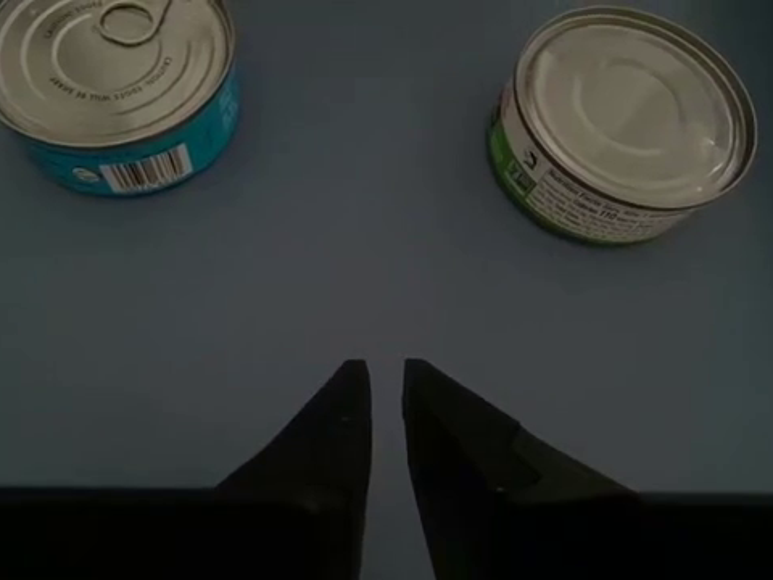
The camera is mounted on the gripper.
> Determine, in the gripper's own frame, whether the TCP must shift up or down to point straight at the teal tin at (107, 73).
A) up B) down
A
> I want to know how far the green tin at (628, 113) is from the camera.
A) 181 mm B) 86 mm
A
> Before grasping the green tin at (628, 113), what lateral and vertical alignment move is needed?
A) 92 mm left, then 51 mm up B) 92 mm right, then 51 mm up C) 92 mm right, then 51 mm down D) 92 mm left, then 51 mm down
B
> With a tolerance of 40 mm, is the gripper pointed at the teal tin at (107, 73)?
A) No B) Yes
A
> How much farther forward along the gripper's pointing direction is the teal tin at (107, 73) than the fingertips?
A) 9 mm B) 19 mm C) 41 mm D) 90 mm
D
